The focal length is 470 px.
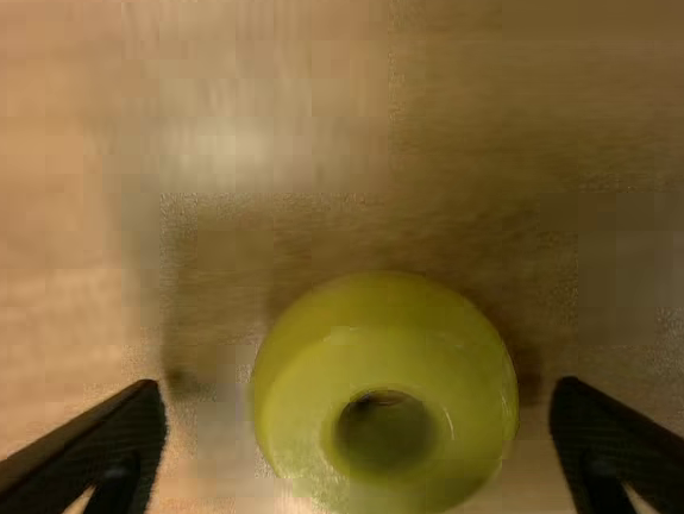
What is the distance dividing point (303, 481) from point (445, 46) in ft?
0.26

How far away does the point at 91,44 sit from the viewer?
78 mm

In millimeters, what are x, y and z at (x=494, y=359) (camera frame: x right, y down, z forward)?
(26, 17, 78)

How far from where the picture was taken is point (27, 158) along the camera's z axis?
85mm

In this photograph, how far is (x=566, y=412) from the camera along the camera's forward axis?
77 mm

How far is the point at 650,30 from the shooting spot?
0.07 metres

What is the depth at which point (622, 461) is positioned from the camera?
63mm

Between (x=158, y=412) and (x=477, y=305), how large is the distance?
6.2 cm

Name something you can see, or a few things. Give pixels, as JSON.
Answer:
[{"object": "yellow ring", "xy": [315, 411]}]

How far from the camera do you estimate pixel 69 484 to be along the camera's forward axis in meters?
0.06

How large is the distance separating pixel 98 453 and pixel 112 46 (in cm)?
6.4

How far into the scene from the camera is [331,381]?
0.08 metres

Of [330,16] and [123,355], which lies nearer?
[330,16]

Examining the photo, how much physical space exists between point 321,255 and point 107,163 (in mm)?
43

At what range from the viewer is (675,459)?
0.197ft

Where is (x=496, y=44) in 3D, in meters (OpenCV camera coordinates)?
(0.025, -0.035, 0.075)

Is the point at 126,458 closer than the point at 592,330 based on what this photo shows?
Yes
